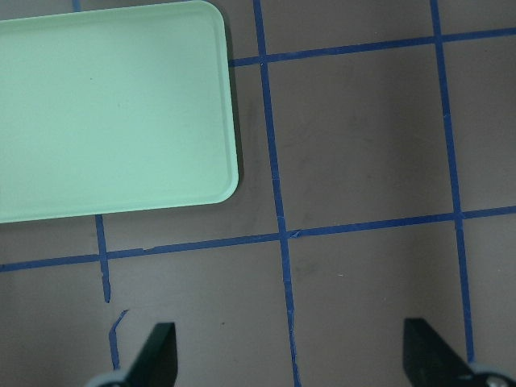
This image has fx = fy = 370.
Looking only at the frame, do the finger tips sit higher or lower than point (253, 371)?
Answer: Higher.
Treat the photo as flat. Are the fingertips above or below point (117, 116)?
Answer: Below.
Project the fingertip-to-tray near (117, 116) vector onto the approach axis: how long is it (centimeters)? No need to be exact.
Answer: 35 cm.
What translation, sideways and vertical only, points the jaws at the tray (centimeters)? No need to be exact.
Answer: Left by 21 cm, up by 13 cm.
